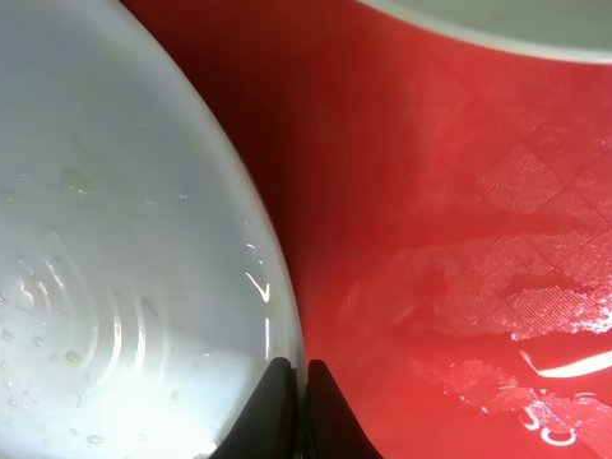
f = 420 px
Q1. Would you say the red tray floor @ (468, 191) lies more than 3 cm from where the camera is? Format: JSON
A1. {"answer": true}

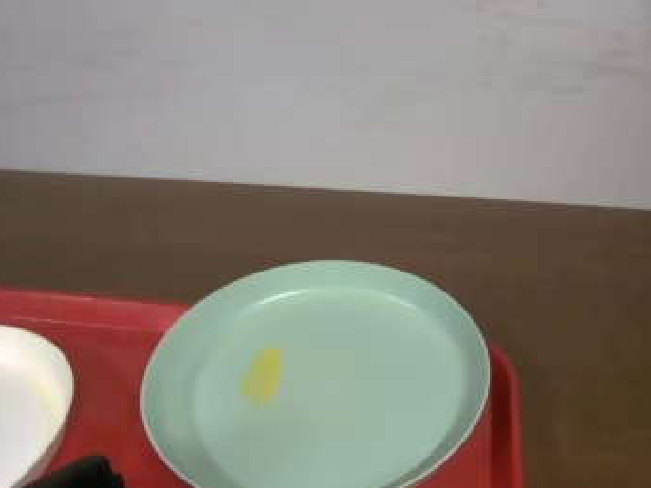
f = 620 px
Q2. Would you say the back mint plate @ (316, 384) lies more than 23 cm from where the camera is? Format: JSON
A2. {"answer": true}

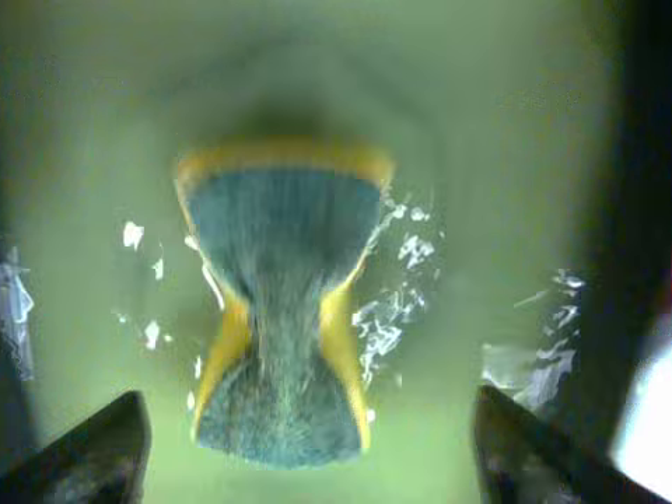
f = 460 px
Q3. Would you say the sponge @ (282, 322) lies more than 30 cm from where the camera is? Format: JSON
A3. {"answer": false}

